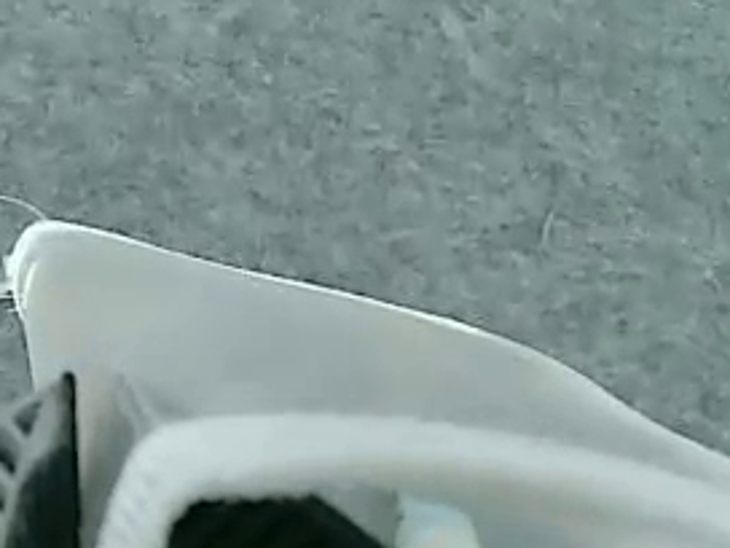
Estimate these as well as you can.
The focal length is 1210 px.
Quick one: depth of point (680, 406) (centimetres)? 30.4cm
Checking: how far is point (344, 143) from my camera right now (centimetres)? 31.8cm
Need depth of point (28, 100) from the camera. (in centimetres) 29.9cm
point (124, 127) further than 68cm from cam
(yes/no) no
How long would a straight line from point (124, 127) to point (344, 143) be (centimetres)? 5.8cm
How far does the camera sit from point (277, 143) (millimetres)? 313mm
